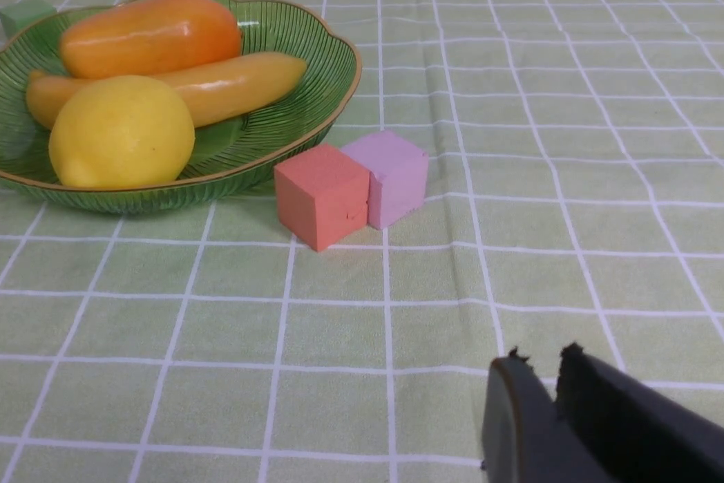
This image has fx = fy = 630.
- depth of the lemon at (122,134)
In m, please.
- 0.30 m or so.
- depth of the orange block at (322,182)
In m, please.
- 0.30 m or so.
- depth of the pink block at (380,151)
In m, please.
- 0.33 m or so.
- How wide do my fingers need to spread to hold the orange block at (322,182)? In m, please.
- Something like 0.05 m.
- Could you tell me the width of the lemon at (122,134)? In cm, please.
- Roughly 7 cm.
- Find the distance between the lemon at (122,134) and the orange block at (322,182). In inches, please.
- Roughly 4 in in a straight line.
